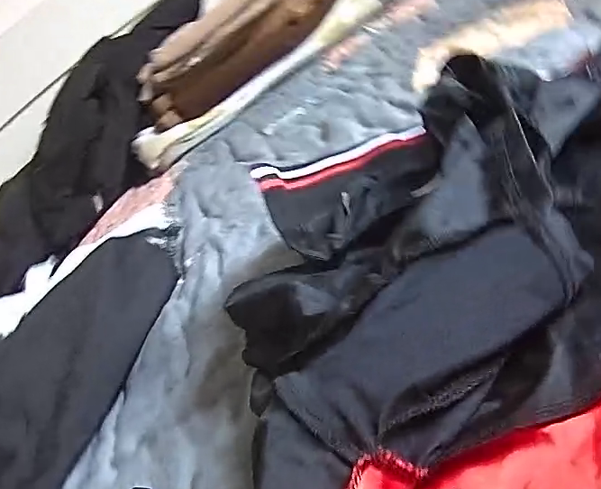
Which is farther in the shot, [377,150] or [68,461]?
[377,150]

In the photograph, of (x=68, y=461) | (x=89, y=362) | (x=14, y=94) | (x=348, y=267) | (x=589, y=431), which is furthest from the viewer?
(x=14, y=94)

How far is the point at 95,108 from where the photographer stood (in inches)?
48.36

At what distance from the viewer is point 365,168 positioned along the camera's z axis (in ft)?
1.68

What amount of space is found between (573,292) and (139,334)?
36.1 centimetres

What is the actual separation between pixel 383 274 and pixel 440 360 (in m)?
0.06

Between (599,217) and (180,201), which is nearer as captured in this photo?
(599,217)

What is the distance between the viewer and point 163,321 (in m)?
0.52

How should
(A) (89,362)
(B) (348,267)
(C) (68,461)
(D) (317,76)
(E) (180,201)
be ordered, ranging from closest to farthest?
(B) (348,267) → (C) (68,461) → (A) (89,362) → (E) (180,201) → (D) (317,76)

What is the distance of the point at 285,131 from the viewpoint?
0.91 meters

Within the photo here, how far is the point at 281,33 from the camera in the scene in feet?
4.13

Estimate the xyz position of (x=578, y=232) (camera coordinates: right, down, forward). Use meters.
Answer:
(0.124, -0.008, 0.284)

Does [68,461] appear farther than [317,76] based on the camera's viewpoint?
No

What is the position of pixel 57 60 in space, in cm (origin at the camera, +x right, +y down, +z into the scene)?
(-60.0, -47.3, 157.1)

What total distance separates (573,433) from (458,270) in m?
0.09

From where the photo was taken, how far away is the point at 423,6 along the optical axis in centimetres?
107.3

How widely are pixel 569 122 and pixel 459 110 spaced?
104mm

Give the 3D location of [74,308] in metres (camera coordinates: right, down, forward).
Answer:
(-0.191, 0.050, 0.547)

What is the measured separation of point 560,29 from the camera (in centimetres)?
57.8

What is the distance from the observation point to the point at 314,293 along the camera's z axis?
0.32 meters

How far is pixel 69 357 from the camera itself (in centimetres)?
49.7

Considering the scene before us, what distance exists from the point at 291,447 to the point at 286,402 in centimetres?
2.1

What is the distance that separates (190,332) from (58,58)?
52.03 inches
